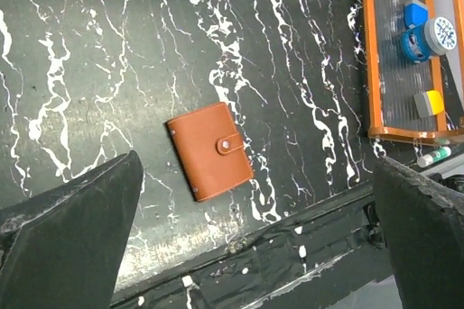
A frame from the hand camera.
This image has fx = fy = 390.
[request] How wide should I open the fingers to get around the orange cover? Measure in cm. Reply in plain English.
[reply] The orange cover measures 8.2 cm across.
[request] What depth does the camera see the orange cover at? Measure in cm. Reply in plain English.
[reply] The distance from the camera to the orange cover is 47.1 cm.
